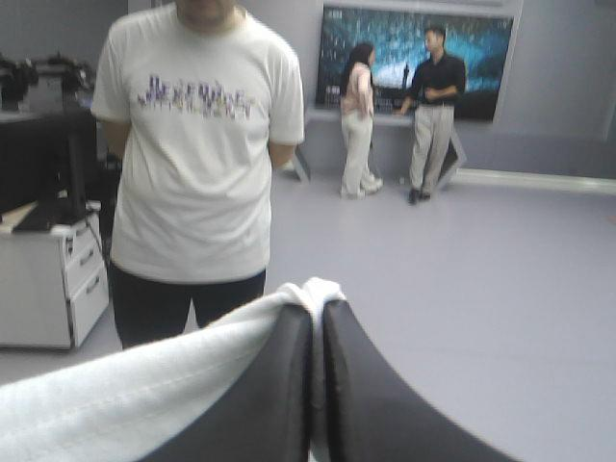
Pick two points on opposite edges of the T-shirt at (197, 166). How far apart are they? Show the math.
Real size ≈ 60.2 cm
Endpoints: (197, 34), (197, 282)
Size in the image = 282 − 34 = 248 px
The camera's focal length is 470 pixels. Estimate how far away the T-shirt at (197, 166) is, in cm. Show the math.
Distance = focal length × real size ÷ size in the image = 470 × 60.2 ÷ 248 = 114.1 cm
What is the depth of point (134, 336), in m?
1.320
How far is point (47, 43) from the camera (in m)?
3.523
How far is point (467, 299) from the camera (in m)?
2.919
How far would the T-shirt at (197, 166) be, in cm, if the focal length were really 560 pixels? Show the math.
Distance = focal length × real size ÷ size in the image = 560 × 60.2 ÷ 248 = 135.9 cm
